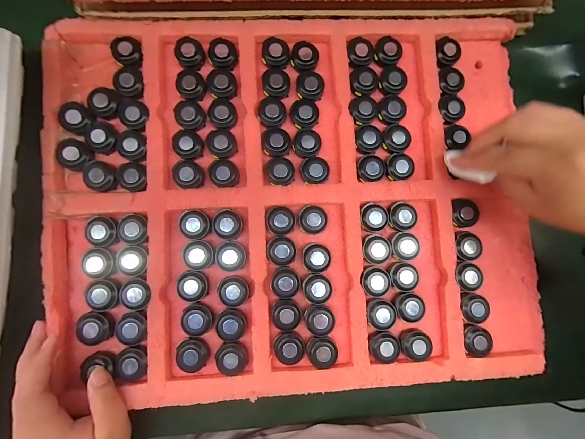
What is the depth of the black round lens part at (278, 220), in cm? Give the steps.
Edges: (266, 220), (295, 220)
Physical size ≈ 3.0 cm
Size in the image = 295 − 266 = 29 px
Focal length ≈ 250 px
Depth = focal length × physical size / size in the image = 250 × 3.0 / 29 = 25.9 cm
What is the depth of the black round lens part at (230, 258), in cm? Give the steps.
Edges: (215, 256), (246, 256)
Physical size ≈ 3.1 cm
Size in the image = 246 − 215 = 31 px
Depth = focal length × physical size / size in the image = 250 × 3.1 / 31 = 25.0 cm
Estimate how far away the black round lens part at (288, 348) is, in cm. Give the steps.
Edges: (289, 331), (289, 365)
Physical size ≈ 3.4 cm
Size in the image = 365 − 331 = 34 px
Depth = focal length × physical size / size in the image = 250 × 3.4 / 34 = 25.0 cm
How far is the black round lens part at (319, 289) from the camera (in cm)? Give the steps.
Edges: (317, 274), (317, 304)
Physical size ≈ 3.0 cm
Size in the image = 304 − 274 = 30 px
Depth = focal length × physical size / size in the image = 250 × 3.0 / 30 = 25.0 cm
